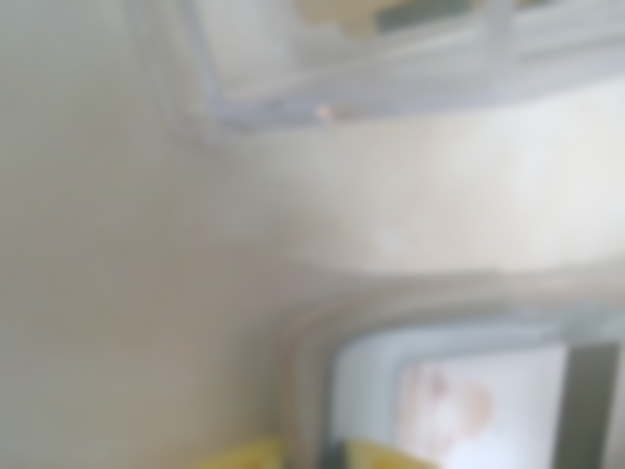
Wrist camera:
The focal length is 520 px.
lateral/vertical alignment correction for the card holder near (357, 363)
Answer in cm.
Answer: Right: 0.7 centimetres, up: 1.5 centimetres
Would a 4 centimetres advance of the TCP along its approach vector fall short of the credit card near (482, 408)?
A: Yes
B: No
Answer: B
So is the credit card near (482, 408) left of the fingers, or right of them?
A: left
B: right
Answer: B
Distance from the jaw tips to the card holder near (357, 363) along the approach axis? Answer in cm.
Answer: 1.0 centimetres
